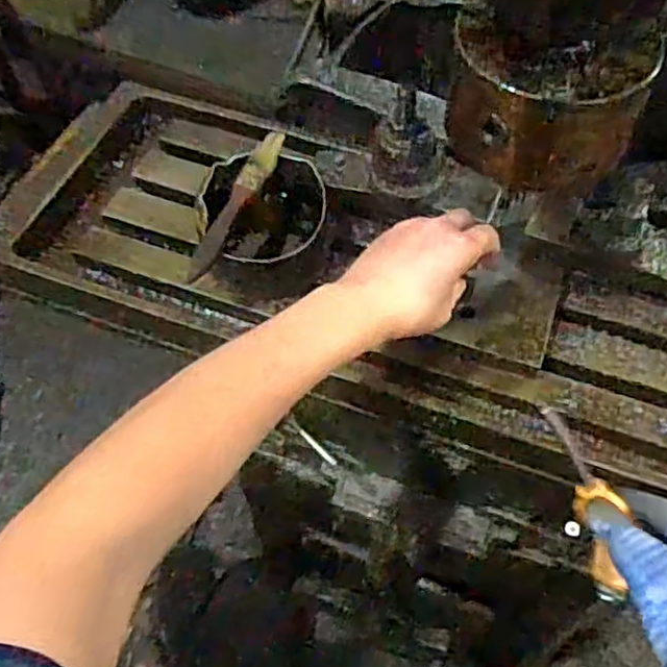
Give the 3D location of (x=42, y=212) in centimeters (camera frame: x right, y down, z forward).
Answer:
(-26.2, -11.0, 64.3)

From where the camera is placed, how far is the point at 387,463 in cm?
64.3

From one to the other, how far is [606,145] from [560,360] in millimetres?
173

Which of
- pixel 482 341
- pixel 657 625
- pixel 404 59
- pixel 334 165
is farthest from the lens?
pixel 404 59

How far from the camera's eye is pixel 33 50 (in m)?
1.555

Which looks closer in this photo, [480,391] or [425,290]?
[425,290]

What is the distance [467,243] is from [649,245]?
0.177 meters

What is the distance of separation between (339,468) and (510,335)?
0.218 m

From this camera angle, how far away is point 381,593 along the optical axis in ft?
2.101

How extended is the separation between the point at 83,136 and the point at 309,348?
1.353 feet

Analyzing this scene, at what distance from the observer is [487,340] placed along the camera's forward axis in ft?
1.710

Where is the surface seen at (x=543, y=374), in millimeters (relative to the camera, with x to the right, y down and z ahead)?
(159, 31, 511)

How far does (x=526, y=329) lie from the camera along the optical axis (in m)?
0.522

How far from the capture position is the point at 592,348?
52.7 cm

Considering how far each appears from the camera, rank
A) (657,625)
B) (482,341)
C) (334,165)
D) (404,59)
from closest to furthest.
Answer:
1. (657,625)
2. (482,341)
3. (334,165)
4. (404,59)

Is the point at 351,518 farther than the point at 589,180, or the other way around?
the point at 351,518

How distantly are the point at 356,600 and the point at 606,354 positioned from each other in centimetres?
32.1

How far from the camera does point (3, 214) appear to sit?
2.042 ft

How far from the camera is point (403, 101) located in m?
0.506

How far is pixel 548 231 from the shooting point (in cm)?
54.6

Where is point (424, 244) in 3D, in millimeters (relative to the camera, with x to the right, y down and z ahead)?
(59, -57, 437)

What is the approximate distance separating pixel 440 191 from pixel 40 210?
361 millimetres
